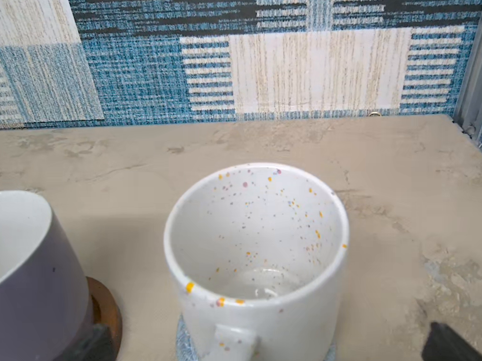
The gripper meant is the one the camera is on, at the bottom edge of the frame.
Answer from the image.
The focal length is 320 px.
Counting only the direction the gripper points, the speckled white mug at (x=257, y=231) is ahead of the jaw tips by 113 mm.
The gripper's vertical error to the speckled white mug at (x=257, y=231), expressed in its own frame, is 47 mm down.
